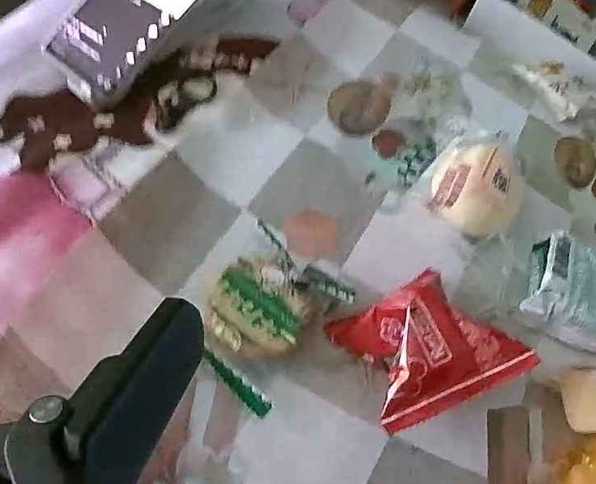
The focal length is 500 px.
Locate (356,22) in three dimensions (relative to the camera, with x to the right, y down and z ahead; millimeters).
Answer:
(40, -167, 355)

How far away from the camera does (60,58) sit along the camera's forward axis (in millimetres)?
283

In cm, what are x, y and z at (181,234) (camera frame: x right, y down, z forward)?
(-6.1, -0.2, 26.0)

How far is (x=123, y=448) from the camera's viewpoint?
8.0 centimetres

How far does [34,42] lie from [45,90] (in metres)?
0.046

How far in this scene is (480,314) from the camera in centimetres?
27.2

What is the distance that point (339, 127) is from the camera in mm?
315

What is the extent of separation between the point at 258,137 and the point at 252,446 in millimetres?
175

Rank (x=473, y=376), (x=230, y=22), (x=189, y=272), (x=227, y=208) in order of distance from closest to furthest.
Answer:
(x=473, y=376) → (x=189, y=272) → (x=227, y=208) → (x=230, y=22)

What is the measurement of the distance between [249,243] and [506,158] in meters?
0.157

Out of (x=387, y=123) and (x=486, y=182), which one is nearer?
(x=486, y=182)

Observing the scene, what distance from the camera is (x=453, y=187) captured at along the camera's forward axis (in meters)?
0.253

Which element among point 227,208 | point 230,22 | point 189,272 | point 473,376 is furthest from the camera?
point 230,22

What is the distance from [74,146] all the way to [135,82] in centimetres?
6.1

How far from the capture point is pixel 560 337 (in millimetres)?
267

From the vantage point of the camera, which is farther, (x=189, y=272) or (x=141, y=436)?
(x=189, y=272)

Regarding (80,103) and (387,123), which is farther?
(387,123)

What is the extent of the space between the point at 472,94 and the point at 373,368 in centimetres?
22.1

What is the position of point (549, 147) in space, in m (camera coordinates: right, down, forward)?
(0.189, -0.069, 0.340)

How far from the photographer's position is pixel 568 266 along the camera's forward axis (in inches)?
10.53

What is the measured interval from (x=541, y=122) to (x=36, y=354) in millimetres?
371

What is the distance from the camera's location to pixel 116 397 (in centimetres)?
8.1

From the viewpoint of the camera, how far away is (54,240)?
242mm
